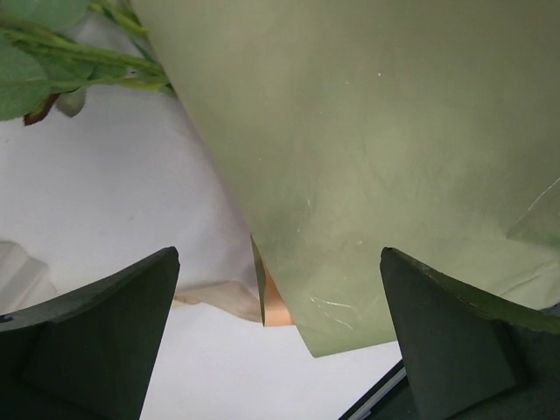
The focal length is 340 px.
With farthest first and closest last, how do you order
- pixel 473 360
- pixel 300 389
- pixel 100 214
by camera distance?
1. pixel 300 389
2. pixel 100 214
3. pixel 473 360

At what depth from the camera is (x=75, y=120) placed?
0.20 m

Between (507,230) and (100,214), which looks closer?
(100,214)

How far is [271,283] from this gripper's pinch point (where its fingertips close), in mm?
103

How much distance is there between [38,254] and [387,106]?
0.856 ft

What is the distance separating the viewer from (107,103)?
203 millimetres

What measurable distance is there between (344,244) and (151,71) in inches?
6.52

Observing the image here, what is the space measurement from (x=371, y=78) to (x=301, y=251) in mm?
126

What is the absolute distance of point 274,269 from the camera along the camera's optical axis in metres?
0.25

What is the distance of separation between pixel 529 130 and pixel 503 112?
0.94 inches

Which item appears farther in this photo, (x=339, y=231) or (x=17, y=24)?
(x=339, y=231)

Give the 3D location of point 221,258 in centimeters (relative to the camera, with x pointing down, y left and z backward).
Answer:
(3.3, 4.6, -26.5)

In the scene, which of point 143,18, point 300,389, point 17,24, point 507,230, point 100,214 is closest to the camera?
point 17,24

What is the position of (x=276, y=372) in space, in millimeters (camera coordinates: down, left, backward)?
(152, 6, -333)

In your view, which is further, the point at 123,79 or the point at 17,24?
the point at 123,79

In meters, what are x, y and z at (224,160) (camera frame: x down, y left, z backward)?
(-0.036, 0.038, -0.228)

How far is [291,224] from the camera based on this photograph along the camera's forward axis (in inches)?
9.63

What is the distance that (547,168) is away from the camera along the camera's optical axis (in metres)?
0.25

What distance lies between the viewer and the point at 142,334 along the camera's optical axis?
111 millimetres

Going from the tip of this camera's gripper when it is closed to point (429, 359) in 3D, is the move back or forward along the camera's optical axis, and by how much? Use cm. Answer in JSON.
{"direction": "back", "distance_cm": 4.9}

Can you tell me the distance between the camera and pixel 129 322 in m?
0.10

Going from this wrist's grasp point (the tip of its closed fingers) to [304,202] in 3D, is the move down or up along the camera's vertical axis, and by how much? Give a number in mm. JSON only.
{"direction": "up", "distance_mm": 26}

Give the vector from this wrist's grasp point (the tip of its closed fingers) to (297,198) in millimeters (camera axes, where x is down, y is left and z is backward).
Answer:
(-29, -12, -89)

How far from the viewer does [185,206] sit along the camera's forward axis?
0.788ft

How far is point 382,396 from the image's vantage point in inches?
15.03

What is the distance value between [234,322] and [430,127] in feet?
0.72

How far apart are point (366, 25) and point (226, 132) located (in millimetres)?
108
